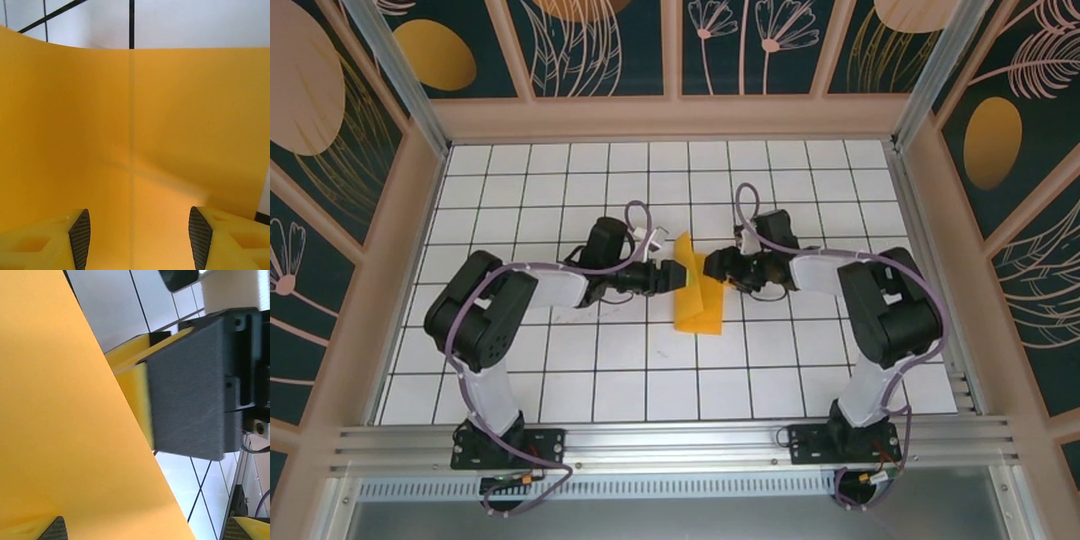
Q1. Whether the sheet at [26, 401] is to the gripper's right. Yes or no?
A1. No

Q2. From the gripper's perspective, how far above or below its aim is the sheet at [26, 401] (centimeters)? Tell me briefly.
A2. 4.3 cm up in the tool frame.

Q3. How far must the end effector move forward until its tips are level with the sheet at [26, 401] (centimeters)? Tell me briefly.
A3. Still 1.0 cm.

